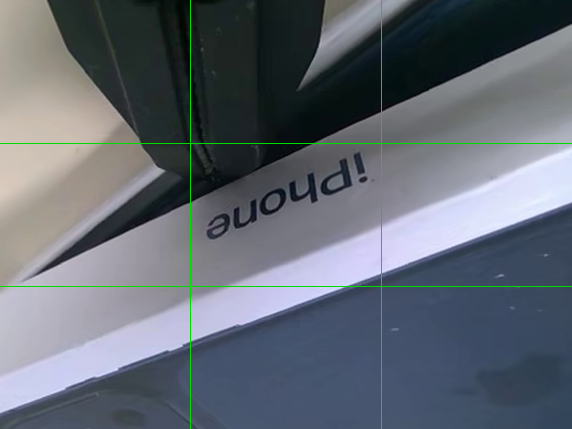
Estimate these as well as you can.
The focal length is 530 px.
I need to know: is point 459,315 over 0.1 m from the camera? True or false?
false
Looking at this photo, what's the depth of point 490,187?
~0.069 m
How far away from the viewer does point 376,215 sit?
~0.074 m
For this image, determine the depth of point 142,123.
~0.072 m
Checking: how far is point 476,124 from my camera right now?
~0.076 m
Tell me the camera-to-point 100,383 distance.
~0.096 m
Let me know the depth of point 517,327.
~0.090 m
